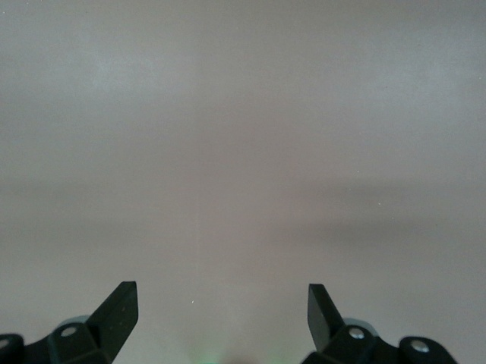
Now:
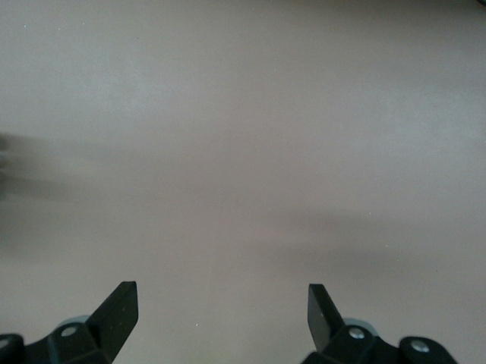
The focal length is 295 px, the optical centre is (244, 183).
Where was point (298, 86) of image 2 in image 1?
[265, 41]
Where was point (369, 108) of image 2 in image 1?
[345, 57]
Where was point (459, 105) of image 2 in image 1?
[447, 39]
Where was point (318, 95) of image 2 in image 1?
[287, 49]
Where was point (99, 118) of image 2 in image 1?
[62, 104]
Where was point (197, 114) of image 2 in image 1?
[161, 86]
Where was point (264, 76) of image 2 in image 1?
[226, 35]
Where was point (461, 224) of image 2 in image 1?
[459, 173]
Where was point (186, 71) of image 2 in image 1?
[143, 41]
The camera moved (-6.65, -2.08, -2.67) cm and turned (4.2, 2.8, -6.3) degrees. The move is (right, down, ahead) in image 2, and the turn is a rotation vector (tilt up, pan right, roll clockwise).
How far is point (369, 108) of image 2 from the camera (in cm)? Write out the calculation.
Match in image 1: (345, 57)
Lens distortion: small
With the camera's turn undone = (345, 57) rotated by (-4.2, -2.8, 6.3) degrees = (338, 94)
Disparity in x = 338 − 369 = -31 px
Pixels from centre = 338 − 244 = 94 px
Depth = (focal length × move right − pixels from centre × move ahead) / disparity = (295 × (-6.65) − 94 × (-2.67)) / (-31) = (-1961.75 − (-250.98)) / (-31) = -1710.77 / (-31) = 55.2 cm
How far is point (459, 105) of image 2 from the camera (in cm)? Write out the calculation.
Match in image 1: (447, 39)
Lens distortion: small
With the camera's turn undone = (447, 39) rotated by (-4.2, -2.8, 6.3) degrees = (433, 90)
Disparity in x = 433 − 459 = -26 px
Pixels from centre = 433 − 244 = 189 px
Depth = (focal length × move right − pixels from centre × move ahead) / disparity = (295 × (-6.65) − 189 × (-2.67)) / (-26) = (-1961.75 − (-504.63)) / (-26) = -1457.12 / (-26) = 56.0 cm
